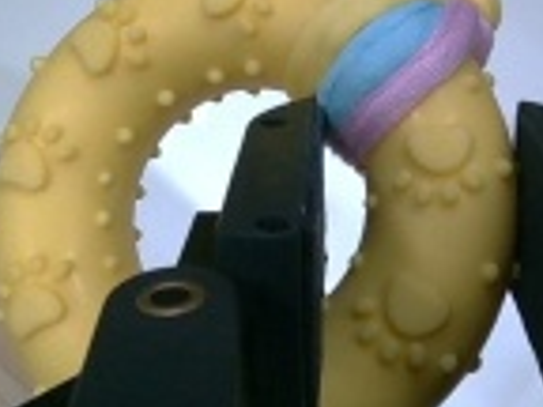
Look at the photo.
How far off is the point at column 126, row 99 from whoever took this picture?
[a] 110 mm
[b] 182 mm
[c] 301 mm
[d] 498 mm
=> a
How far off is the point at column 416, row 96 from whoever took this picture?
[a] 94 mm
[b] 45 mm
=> a
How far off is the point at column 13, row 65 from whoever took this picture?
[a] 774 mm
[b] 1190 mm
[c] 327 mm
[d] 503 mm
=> c
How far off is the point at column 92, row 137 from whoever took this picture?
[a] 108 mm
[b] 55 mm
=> a
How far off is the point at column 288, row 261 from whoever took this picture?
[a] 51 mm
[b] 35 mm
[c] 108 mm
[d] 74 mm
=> d
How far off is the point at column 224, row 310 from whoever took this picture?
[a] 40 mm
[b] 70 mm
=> b
